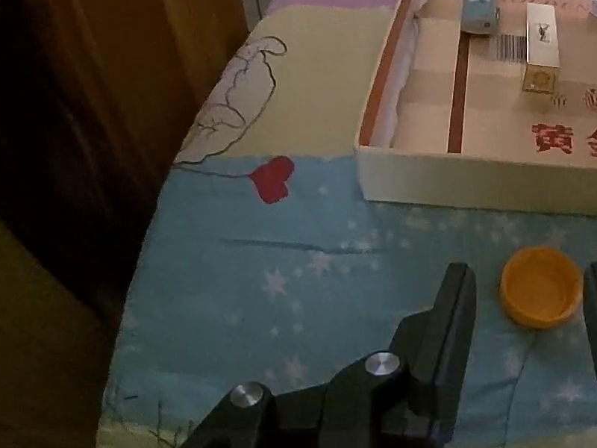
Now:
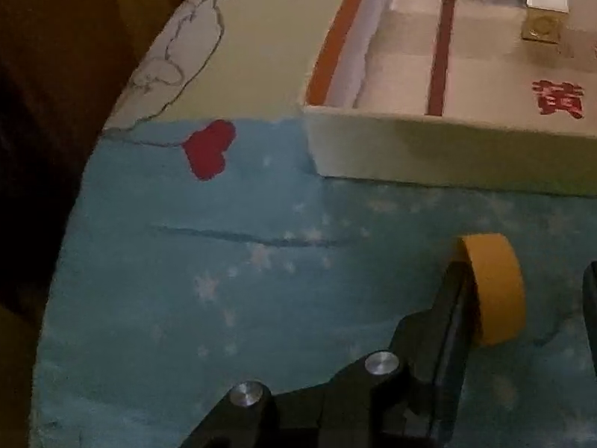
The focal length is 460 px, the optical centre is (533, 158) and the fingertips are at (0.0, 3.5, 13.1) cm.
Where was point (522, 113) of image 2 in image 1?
[523, 151]
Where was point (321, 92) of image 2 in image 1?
[368, 136]
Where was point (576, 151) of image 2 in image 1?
[567, 180]
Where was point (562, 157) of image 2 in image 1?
[556, 184]
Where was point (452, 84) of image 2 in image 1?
[467, 128]
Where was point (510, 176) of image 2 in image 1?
[516, 200]
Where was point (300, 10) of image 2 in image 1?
[340, 67]
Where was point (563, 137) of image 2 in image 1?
[556, 169]
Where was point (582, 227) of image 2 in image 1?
[571, 239]
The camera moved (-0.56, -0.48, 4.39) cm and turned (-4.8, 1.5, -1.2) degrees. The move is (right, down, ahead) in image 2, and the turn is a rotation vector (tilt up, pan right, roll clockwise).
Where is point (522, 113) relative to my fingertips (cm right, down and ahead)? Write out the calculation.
In image 1: (523, 151)
Lens distortion: too large to triangulate
Estimated depth: about 17.1 cm
Right of the camera = (x - centre x) * depth / focal length = (522 - 533) * 17.1 / 460 = -0.4 cm
Down from the camera = (y - centre y) * depth / focal length = (113 - 158) * 17.1 / 460 = -1.7 cm
From the fingertips = (right, down, depth) - fingertips = (-0.4, -1.7, 17.1) - (0.0, 3.5, 13.1) = (-0.4, -5.2, 4.0) cm
Would the fingertips close on that exact spot? no
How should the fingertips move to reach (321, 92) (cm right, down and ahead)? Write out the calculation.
In image 1: (368, 136)
Lens distortion: too large to triangulate
Estimated depth: about 12.7 cm
Right of the camera: about -6.4 cm
Down from the camera: about -2.0 cm
From the fingertips = (right, down, depth) - fingertips = (-6.4, -2.0, 12.7) - (0.0, 3.5, 13.1) = (-6.4, -5.5, -0.4) cm
Would the fingertips close on that exact spot? no
